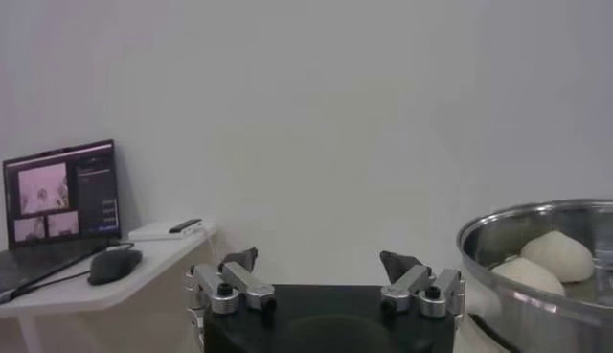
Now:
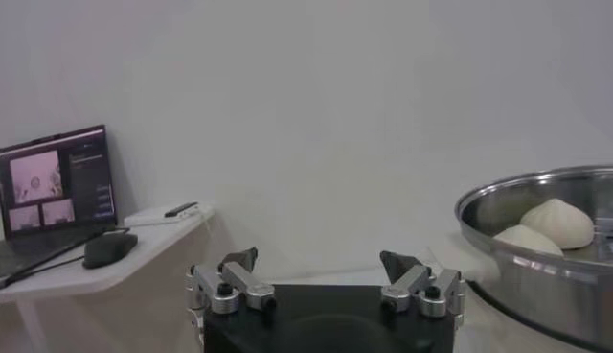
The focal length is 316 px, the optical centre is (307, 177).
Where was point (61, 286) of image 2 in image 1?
[66, 302]
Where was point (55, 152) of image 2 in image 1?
[63, 164]
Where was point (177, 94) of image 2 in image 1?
[186, 112]
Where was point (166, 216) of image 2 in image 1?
[170, 232]
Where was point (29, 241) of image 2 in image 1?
[32, 252]
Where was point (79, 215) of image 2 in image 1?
[84, 227]
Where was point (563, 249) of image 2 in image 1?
[563, 283]
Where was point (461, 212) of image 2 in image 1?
[462, 242]
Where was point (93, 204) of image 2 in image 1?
[98, 217]
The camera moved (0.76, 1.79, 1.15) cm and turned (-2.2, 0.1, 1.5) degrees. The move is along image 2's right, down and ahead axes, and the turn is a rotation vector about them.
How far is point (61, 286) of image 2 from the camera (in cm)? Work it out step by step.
Match in image 1: (66, 302)
Lens distortion: small
Corrected for the turn = (66, 302) rotated by (2.2, -0.1, -1.5) degrees = (72, 294)
Disparity in x = 72 − 61 = 11 px
Pixels from centre = 72 − 307 = -235 px
Depth = (focal length × move right − pixels from centre × move ahead) ÷ disparity = (316 × 0.76 − (-235) × 1.15) ÷ 11 = (240.16 − (-270.25)) ÷ 11 = 510.41 ÷ 11 = 46.4 cm
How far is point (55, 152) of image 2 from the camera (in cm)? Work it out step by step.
Match in image 1: (63, 164)
Lens distortion: small
Corrected for the turn = (63, 164) rotated by (2.2, -0.1, -1.5) degrees = (61, 158)
Disparity in x = 61 − 55 = 6 px, too small to triangulate
Estimated depth ≈ 82.3 cm
